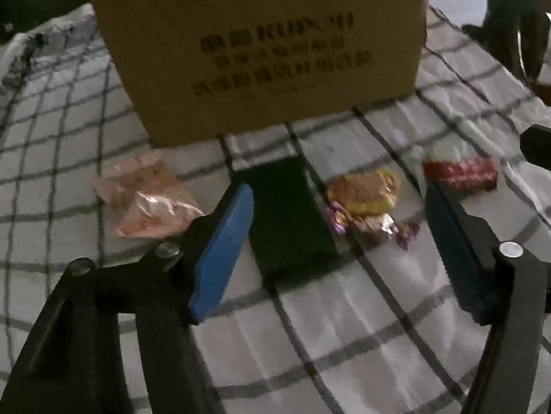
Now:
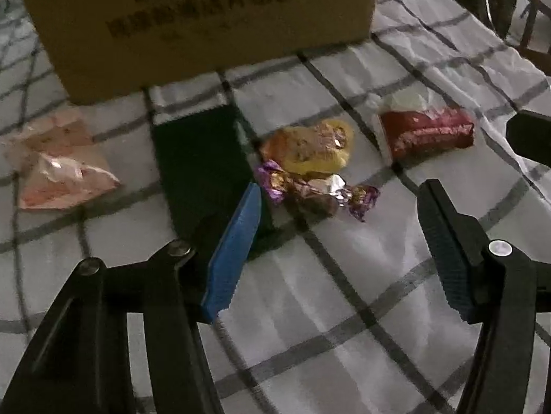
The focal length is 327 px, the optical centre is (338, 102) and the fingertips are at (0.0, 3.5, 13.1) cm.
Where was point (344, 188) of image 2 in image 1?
[393, 224]
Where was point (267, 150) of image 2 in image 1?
[331, 193]
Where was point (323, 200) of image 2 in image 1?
[376, 233]
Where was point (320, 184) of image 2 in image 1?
[374, 221]
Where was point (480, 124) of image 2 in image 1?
[504, 170]
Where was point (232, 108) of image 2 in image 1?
[301, 158]
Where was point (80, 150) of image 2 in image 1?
[171, 189]
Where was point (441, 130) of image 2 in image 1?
[471, 177]
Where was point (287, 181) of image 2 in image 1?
[348, 218]
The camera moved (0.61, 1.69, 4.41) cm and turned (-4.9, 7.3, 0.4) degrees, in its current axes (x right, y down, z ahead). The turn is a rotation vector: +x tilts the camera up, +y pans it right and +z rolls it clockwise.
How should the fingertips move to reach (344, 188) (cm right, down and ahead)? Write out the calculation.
In image 1: (393, 224)
Lens distortion: small
Corrected for the turn = (393, 224) rotated by (4.9, -7.3, -0.4) degrees = (351, 191)
Shift in x = 351 − 344 = 7 px, too small to triangulate
Depth ≈ 15.3 cm
Right of the camera = (x − centre x) × depth / focal length = (344 − 338) × 15.3 / 327 = 0.3 cm
Down from the camera = (y − centre y) × depth / focal length = (188 − 102) × 15.3 / 327 = 4.0 cm
From the fingertips = (right, down, depth) − fingertips = (0.3, 4.0, 15.3) − (0.0, 3.5, 13.1) = (0.3, 0.5, 2.2) cm
Would the fingertips close on that exact spot? no
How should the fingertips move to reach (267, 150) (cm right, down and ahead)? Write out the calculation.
In image 1: (331, 193)
Lens distortion: too large to triangulate
Depth ≈ 16.4 cm
Right of the camera ≈ -3.7 cm
Down from the camera ≈ 2.5 cm
From the fingertips = (right, down, depth) − fingertips = (-3.7, 2.5, 16.4) − (0.0, 3.5, 13.1) = (-3.7, -1.0, 3.3) cm
Would the fingertips close on that exact spot? no
